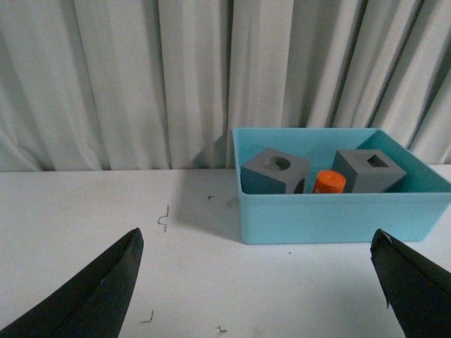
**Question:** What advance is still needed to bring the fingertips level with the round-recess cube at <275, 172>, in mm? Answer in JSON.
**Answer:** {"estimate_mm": 326}

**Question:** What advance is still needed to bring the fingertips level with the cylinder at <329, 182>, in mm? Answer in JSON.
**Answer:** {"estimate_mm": 302}

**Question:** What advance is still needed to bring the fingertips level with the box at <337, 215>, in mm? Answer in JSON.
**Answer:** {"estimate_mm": 244}

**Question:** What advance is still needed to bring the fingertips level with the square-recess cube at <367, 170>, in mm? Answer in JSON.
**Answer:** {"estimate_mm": 339}

